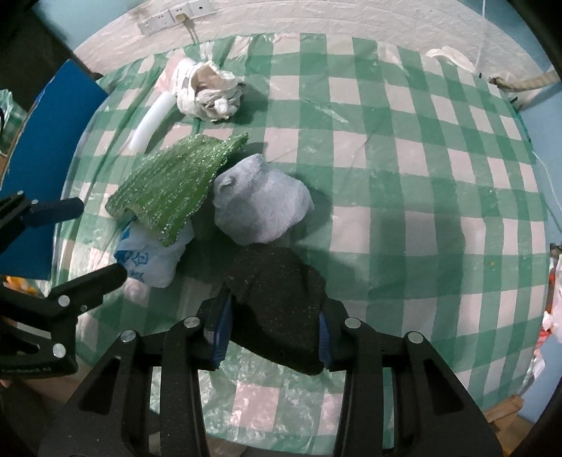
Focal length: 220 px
Is the green-and-white checked tablecloth located at (404,176) out past 300 mm from the camera? Format: JSON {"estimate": false}
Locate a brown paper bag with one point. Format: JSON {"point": null}
Point to the blue-and-white plastic bag. Format: JSON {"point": [151, 260]}
Between pixel (449,187) and pixel (281,349), how far is it? In millimeters, please. Format: JSON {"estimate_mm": 183}
From where this photo was taken, how far away is pixel (146,87)? In millimeters, please. Format: JSON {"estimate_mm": 200}
